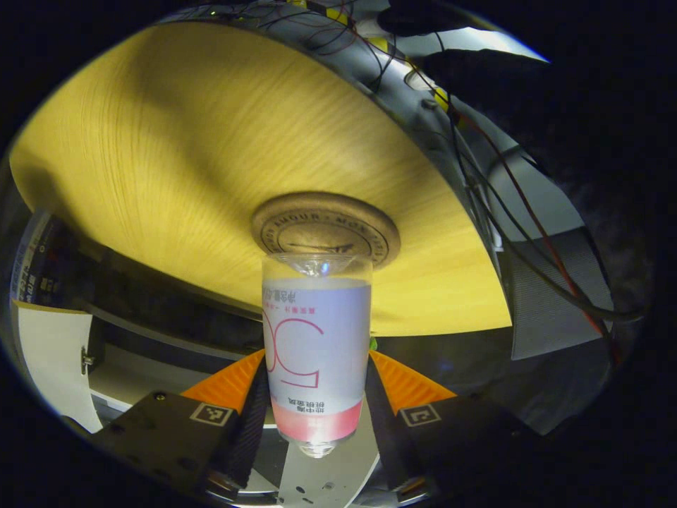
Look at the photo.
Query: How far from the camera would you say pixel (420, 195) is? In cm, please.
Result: ~8.7 cm
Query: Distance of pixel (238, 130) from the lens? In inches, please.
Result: ~2.6 in
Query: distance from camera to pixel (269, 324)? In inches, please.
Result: ~3.9 in
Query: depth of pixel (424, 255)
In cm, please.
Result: ~13.6 cm
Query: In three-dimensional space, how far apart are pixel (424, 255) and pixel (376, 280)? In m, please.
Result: ~0.063 m
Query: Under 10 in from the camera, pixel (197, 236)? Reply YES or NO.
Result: YES
